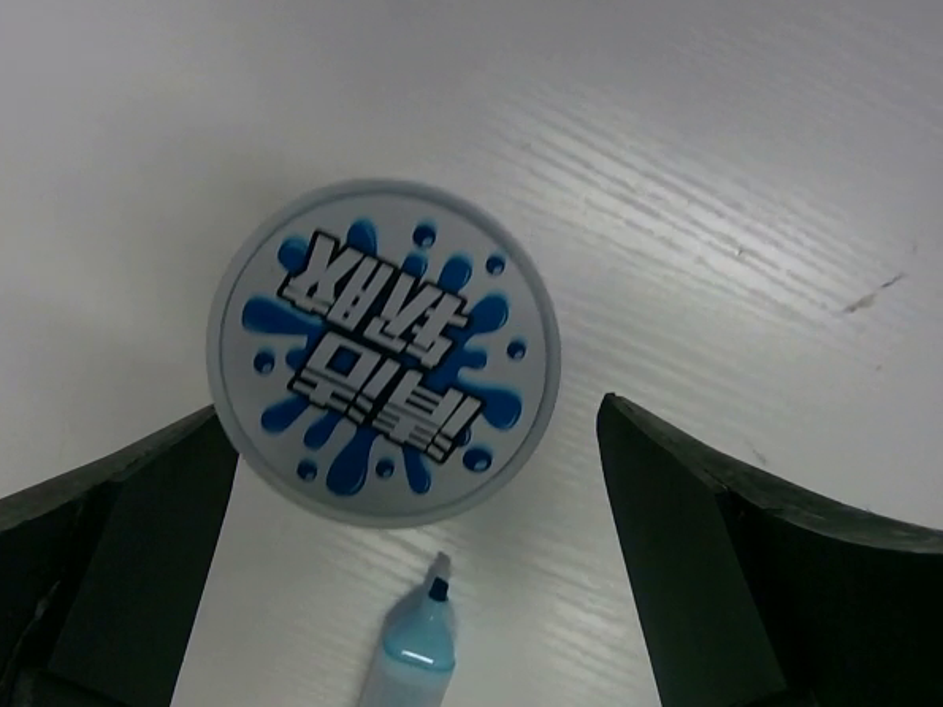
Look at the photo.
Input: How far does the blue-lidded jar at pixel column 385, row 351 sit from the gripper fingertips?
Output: 4.2 centimetres.
